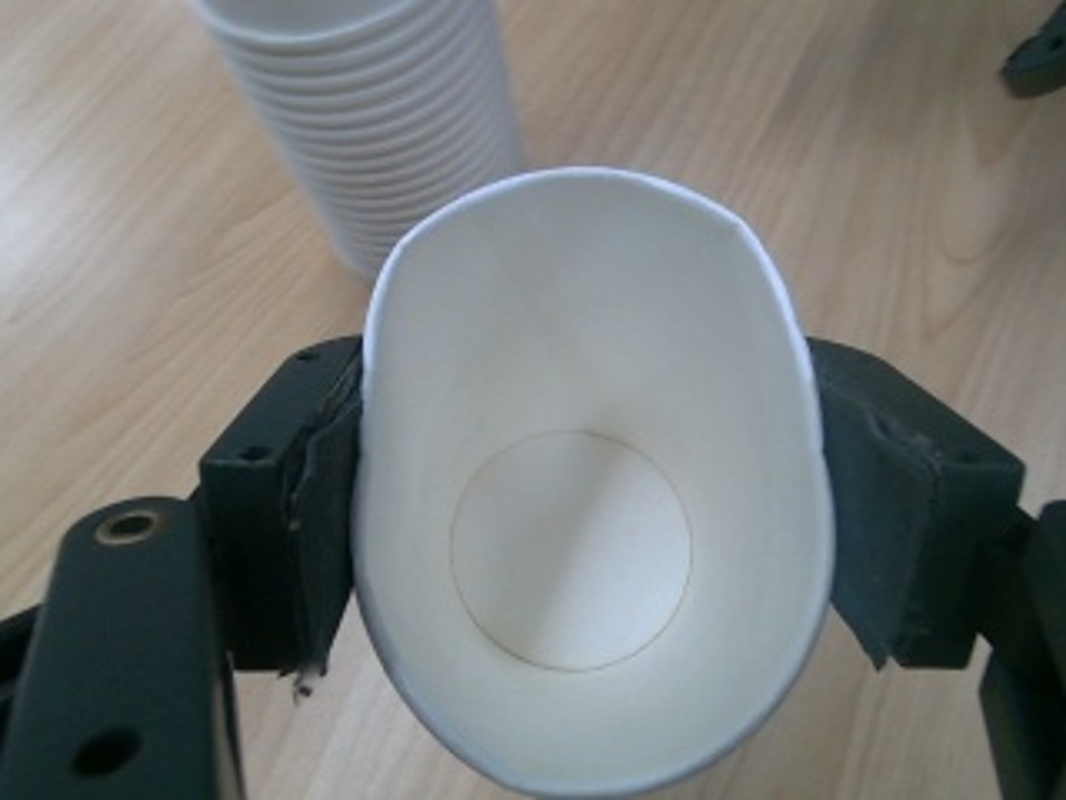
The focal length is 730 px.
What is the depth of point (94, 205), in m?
0.28
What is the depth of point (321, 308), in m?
0.24
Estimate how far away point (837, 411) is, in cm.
9.2
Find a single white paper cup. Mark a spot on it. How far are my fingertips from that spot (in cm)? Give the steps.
Where the fingertips would meet: pixel (594, 448), depth ≈ 11.4 cm
Single white paper cup: pixel (594, 501), depth ≈ 13.2 cm
Forward = object depth - fingertip depth = 13.2 - 11.4 = 1.8 cm
Right of the fingertips ≈ 0.2 cm
Down from the fingertips ≈ 1.1 cm
Straight-line distance = √(forward² + right² + down²) = √(1.8² + 0.2² + 1.1²) = 2.1 cm
